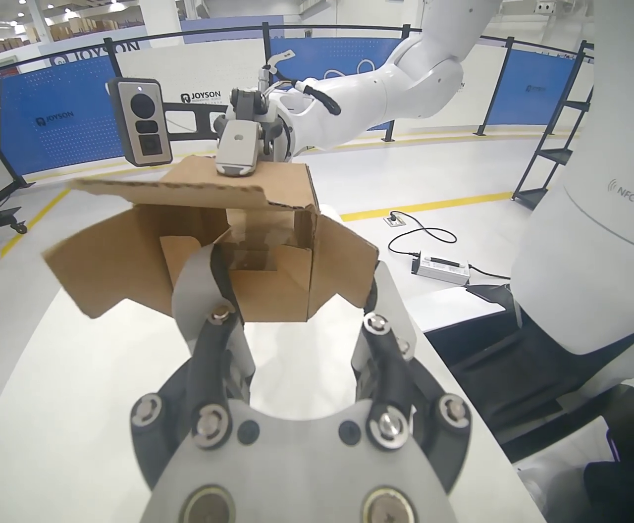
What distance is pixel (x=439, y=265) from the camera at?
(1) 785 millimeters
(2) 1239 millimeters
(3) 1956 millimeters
2
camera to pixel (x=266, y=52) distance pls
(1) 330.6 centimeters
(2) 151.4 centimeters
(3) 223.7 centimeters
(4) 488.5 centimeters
3
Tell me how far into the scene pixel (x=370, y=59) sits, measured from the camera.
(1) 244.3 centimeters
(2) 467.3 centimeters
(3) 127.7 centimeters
1
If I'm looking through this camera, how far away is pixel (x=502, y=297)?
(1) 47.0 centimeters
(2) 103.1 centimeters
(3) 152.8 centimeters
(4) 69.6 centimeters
4
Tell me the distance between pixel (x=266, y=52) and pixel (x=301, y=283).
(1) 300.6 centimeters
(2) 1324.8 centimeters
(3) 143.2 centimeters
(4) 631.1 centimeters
1
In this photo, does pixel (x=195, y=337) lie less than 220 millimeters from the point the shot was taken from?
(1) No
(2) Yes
2
